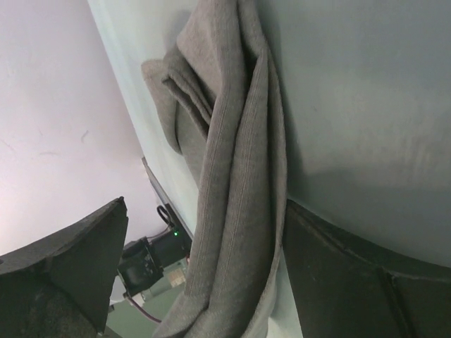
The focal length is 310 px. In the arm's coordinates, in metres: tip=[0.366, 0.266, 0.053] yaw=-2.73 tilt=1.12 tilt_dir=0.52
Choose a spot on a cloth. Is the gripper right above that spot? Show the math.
Cloth: pixel (199, 73)
Where the gripper would land: (272, 172)
Gap right in the picture: about -0.057 m
Gap up in the picture: about 0.028 m
Picture right, in the arm's axes = (cos(yaw), sin(yaw)) = (cos(-2.73), sin(-2.73)) = (-0.916, -0.400)
Picture up, in the arm's axes = (-sin(yaw), cos(yaw)) = (0.400, -0.916)
Move = gap right * picture right + gap up * picture up = -0.057 * (-0.916, -0.400) + 0.028 * (0.400, -0.916) = (0.063, -0.003) m
Target = tip + move = (0.366, 0.266) + (0.063, -0.003) = (0.429, 0.263) m
Distance to move = sqrt(0.063^2 + (-0.003)^2) = 0.063 m
Lined up (within 0.02 m)? 0.063 >= 0.02, so no
